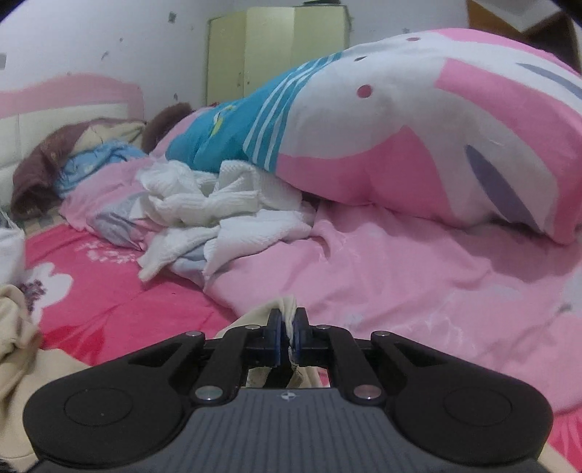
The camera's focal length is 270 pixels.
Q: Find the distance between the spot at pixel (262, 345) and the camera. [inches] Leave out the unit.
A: 4
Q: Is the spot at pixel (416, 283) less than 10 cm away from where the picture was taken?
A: No
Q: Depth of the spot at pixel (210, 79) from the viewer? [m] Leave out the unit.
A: 1.71
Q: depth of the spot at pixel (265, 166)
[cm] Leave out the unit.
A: 46
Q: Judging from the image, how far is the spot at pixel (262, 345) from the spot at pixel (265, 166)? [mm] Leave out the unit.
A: 408
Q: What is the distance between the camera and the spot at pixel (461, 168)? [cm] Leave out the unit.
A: 28
